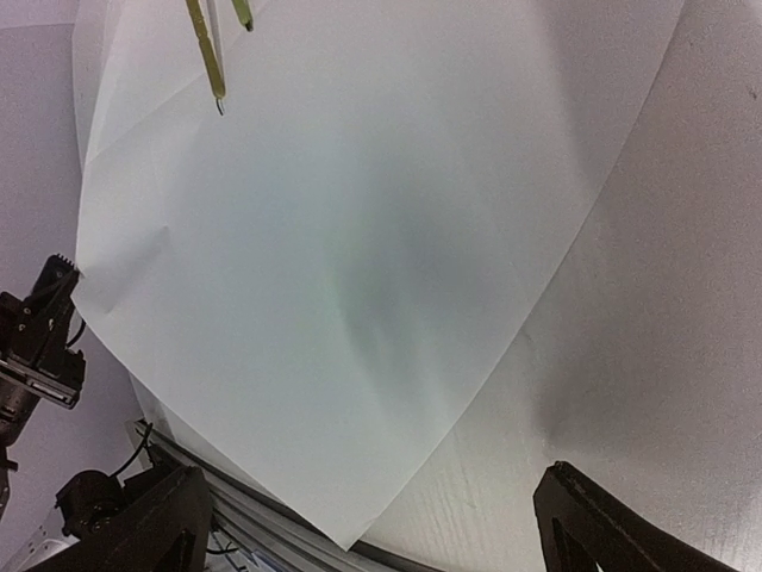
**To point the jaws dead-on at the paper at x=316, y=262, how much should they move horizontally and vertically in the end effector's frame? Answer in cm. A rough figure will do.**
2cm left, 3cm up

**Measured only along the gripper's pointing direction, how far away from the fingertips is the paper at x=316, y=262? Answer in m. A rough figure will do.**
0.08m

